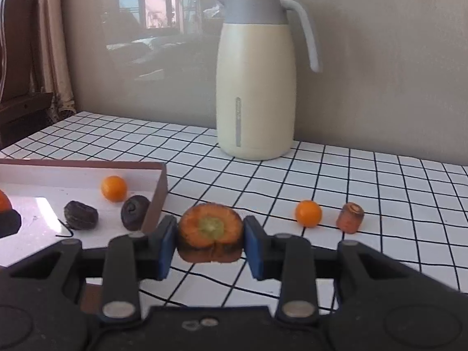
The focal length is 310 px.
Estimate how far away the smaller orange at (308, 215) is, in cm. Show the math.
True size ≈ 3.1 cm
Edges: (308, 200), (308, 227)
Apparent size = 227 - 200 = 27 px
Depth = focal length × true size / apparent size = 310 × 3.1 / 27 = 35.6 cm
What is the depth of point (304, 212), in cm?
33.0
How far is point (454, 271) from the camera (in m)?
0.233
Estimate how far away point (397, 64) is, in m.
0.450
